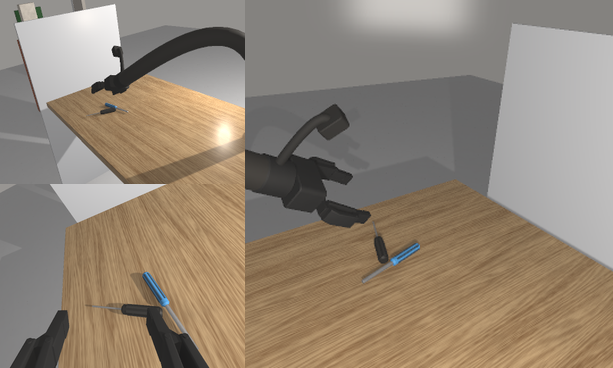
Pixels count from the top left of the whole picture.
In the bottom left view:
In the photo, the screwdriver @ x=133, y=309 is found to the right of the gripper.
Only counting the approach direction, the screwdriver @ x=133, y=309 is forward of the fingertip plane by 85 mm.
